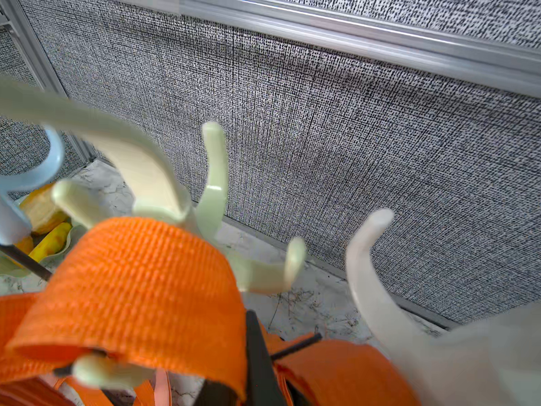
Question: I need the actual distance from the spot at pixel [236, 181] to the spot at pixel [476, 97], not the on-screen one. (Unit: m) Roughly is fine. Number only.
Answer: 0.43

Question: Calculate the distance from the spot at pixel [179, 129] to the spot at pixel [473, 229]. (Unit: m) Roughly is fine. Number only.
Answer: 0.61

Question: From where this photo was taken, how far away is the spot at pixel [250, 337]? (Unit: m) Roughly is fine. Number only.
Answer: 0.08

Question: What depth does the camera see the spot at pixel [476, 97] at? (Unit: m) Roughly is fine. Number only.
Answer: 0.30

